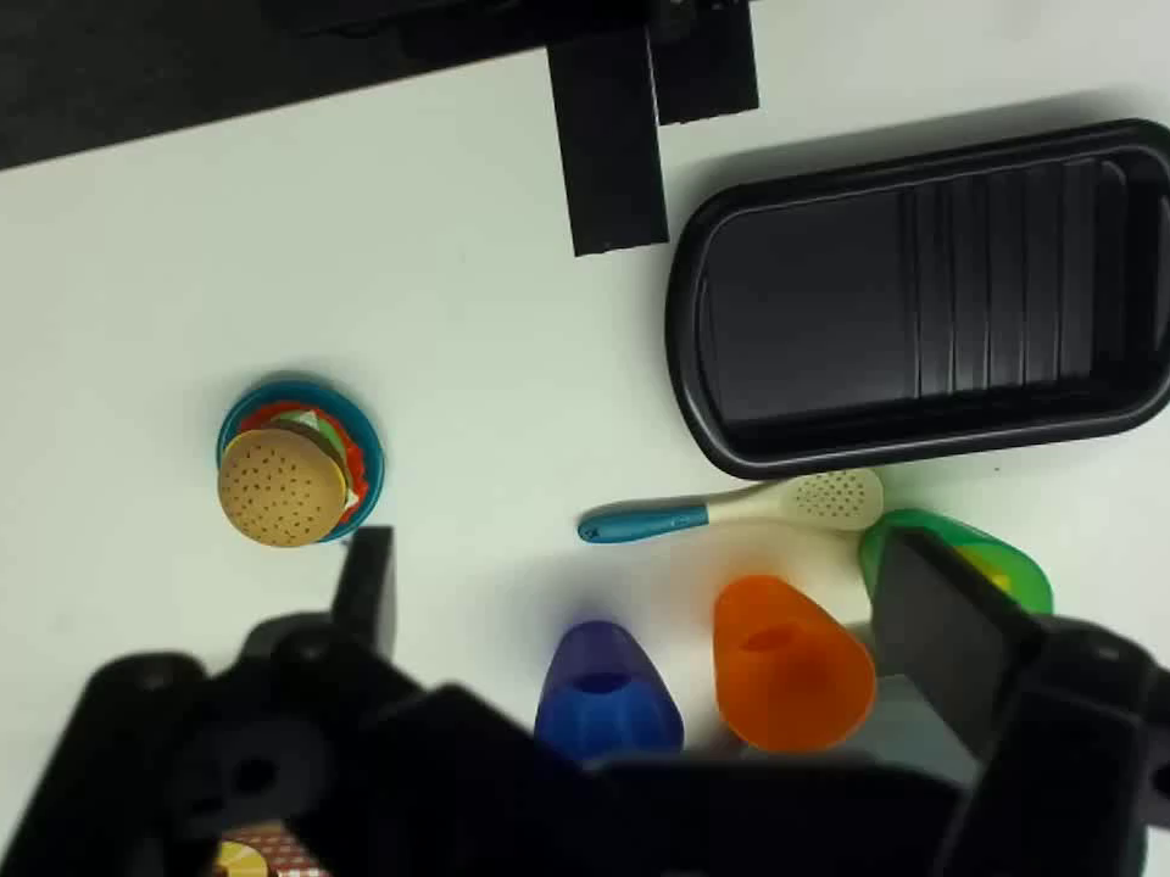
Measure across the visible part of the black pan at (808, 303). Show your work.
True size: about 15.4 cm
Edge pixels: (916, 156), (967, 453)
Size in pixels = sqrt((967 - 916)^2 + (453 - 156)^2) = 301 px
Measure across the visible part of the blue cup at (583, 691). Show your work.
True size: about 6.6 cm
Edge pixels: (540, 696), (663, 682)
Size in pixels = sqrt((663 - 540)^2 + (696 - 682)^2) = 124 px
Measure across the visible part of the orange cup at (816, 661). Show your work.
True size: about 7.7 cm
Edge pixels: (713, 665), (873, 660)
Size in pixels = sqrt((873 - 713)^2 + (665 - 660)^2) = 160 px
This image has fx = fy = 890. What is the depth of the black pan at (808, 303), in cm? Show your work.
Depth = focal length * true size / size in pixels = 890 * 15.4 / 301 = 45.5 cm
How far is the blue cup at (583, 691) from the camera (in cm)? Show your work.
Depth = focal length * true size / size in pixels = 890 * 6.6 / 124 = 47.4 cm
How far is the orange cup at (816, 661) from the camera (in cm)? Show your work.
Depth = focal length * true size / size in pixels = 890 * 7.7 / 160 = 42.8 cm
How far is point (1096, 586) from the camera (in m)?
0.51
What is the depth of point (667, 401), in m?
0.50
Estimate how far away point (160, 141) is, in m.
0.48
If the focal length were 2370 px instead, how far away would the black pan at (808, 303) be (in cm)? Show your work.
Depth = focal length * true size / size in pixels = 2370 * 15.4 / 301 = 121.3 cm
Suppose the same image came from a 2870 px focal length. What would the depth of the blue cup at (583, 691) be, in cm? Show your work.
Depth = focal length * true size / size in pixels = 2870 * 6.6 / 124 = 152.8 cm
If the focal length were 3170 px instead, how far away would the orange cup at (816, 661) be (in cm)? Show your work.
Depth = focal length * true size / size in pixels = 3170 * 7.7 / 160 = 152.6 cm
